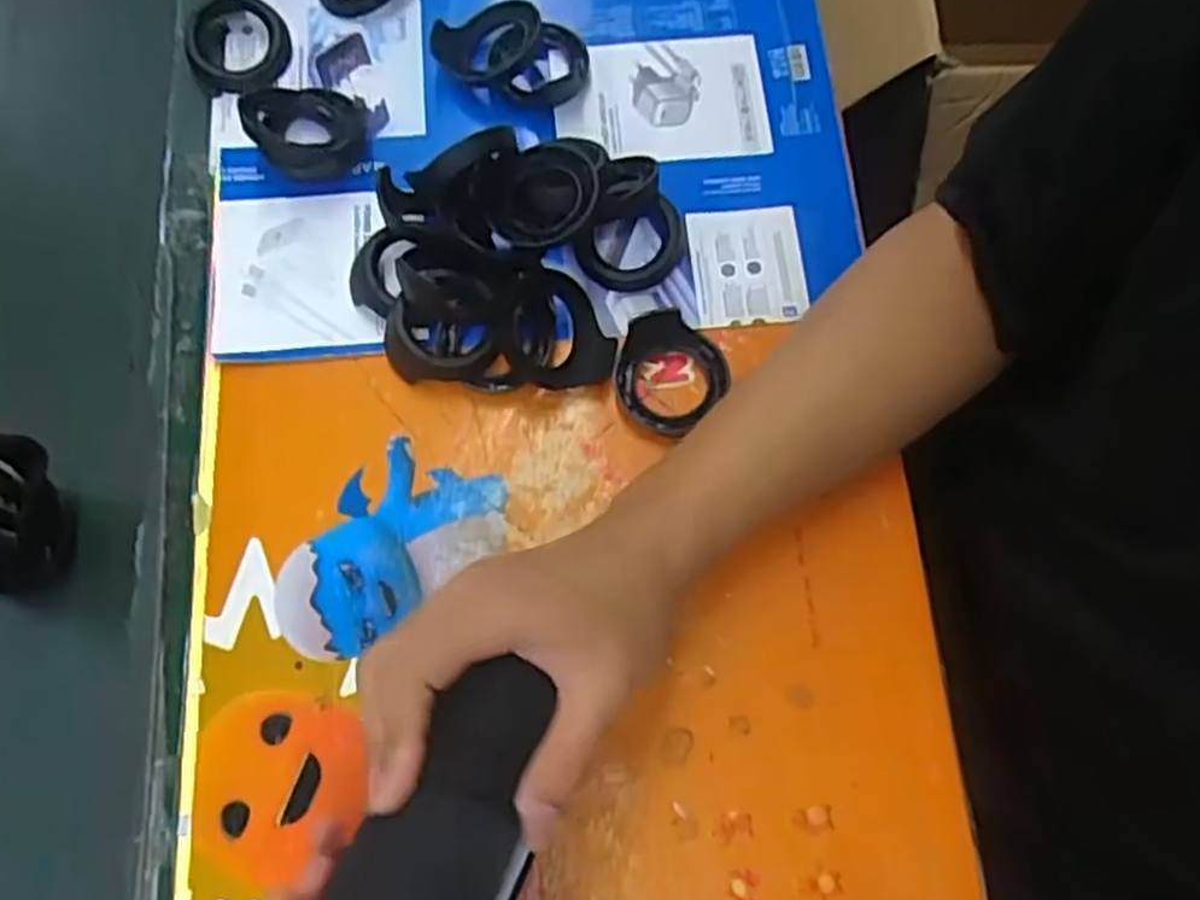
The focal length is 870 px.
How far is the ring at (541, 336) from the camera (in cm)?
47.3
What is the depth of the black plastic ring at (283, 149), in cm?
50.6
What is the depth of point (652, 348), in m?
0.459
